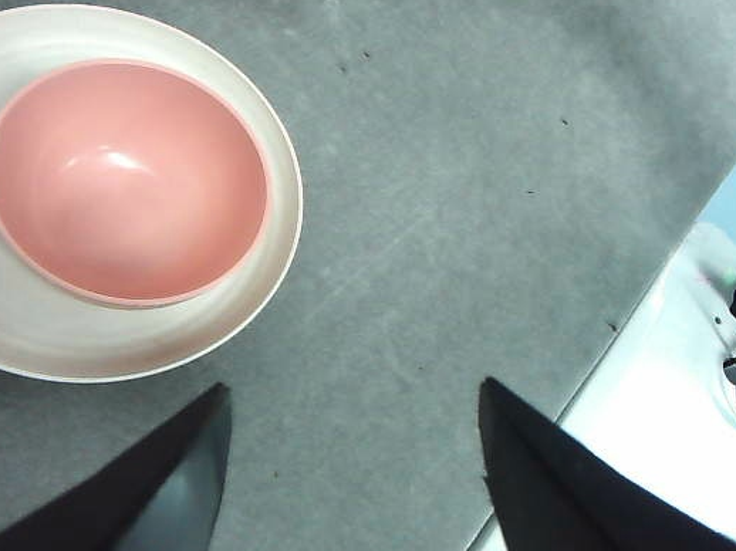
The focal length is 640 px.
Question: Teleop here, how wide is the bowl at 124,173 so I can set the jaws, in centimeters? Tell me briefly.
Answer: Around 11.9 centimeters, I'd say.

Question: How much distance separates the camera from the bowl at 124,173, in centimeters? Tell me briefly.
Answer: Estimated at 33.5 centimeters.

